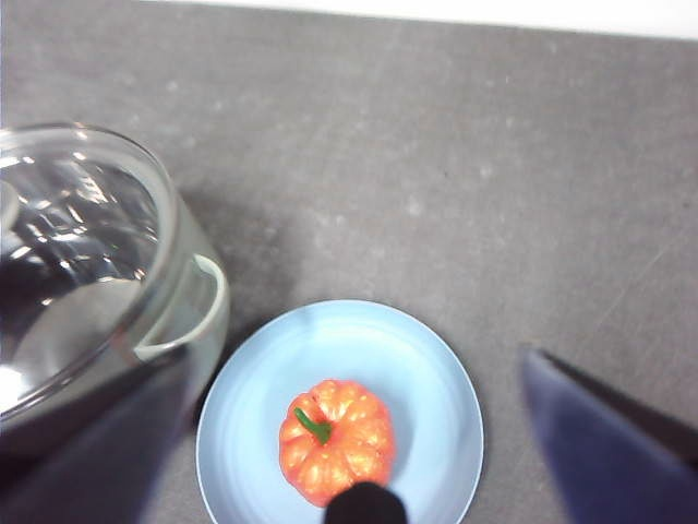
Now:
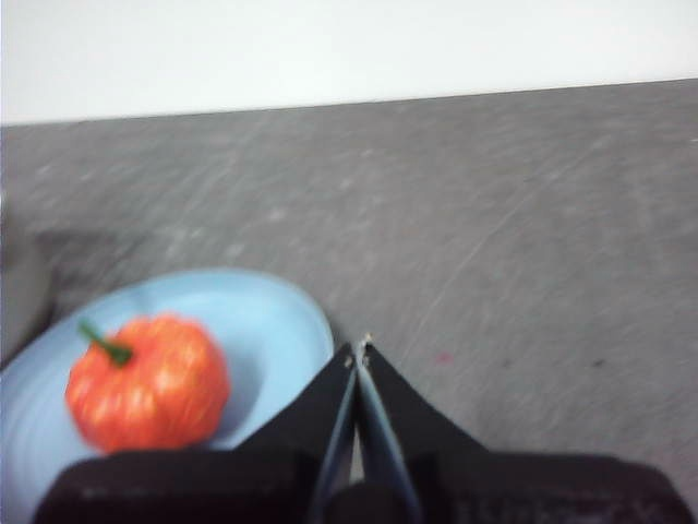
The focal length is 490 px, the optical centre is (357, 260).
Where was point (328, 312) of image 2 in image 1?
[469, 355]
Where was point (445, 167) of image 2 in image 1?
[596, 166]
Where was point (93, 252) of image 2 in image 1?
[245, 227]
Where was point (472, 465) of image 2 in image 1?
on the gripper
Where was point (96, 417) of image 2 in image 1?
[310, 486]
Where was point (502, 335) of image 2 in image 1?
hidden
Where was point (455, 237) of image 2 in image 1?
[597, 280]
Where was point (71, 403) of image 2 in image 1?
[287, 466]
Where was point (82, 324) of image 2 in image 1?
[297, 411]
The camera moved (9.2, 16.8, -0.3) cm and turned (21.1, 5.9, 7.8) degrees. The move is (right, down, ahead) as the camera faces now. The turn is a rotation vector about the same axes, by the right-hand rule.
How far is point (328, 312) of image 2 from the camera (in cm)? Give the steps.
Same point in image 1: (469, 355)
Lens distortion: small
Without the rotation = (469, 355) rotated by (-21.1, -5.9, -7.8) degrees = (456, 546)
Parallax in y = 546 - 312 = 234 px
Pixels from centre = 546 - 260 = 286 px
Depth = (focal length * move down - pixels from centre * move ahead) / parallax = (490 * 16.8 - 286 * (-0.3)) / 234 = (8232 - (-85.8)) / 234 = 8317.8 / 234 = 35.5 cm
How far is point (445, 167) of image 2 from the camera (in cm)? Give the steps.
Same point in image 1: (596, 166)
Lens distortion: small
Without the rotation = (596, 166) rotated by (-21.1, -5.9, -7.8) degrees = (532, 321)
Parallax in y = 321 - 167 = 154 px
Pixels from centre = 321 - 260 = 61 px
Depth = (focal length * move down - pixels from centre * move ahead) / parallax = (490 * 16.8 - 61 * (-0.3)) / 154 = (8232 - (-18.3)) / 154 = 8250.3 / 154 = 53.6 cm
